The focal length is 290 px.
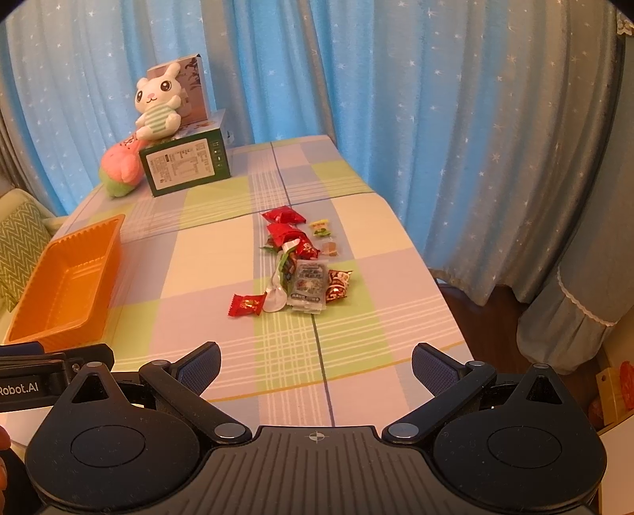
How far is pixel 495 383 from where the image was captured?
0.076 metres

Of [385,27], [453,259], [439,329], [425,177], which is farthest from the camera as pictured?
[453,259]

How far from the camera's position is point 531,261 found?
110.2cm

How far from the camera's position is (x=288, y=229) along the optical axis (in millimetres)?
436

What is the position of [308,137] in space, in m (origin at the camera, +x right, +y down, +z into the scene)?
(-0.021, -0.410, 0.828)

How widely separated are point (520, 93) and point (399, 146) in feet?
1.562

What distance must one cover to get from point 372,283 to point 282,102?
75.7 centimetres

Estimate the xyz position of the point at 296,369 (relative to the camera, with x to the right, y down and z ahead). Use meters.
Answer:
(-0.021, 0.103, 0.311)

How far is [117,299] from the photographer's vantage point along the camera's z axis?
40.3cm

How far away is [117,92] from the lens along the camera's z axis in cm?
73.4

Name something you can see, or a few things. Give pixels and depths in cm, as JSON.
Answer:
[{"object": "snacks", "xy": [301, 265], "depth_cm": 39.9}]

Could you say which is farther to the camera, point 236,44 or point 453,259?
point 453,259

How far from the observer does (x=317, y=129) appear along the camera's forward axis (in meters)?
0.861

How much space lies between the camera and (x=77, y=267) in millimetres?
465

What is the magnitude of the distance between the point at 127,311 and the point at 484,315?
4.545 ft

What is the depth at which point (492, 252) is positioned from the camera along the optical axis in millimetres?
1074

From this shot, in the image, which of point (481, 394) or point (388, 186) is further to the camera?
point (388, 186)

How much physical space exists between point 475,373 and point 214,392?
286 mm
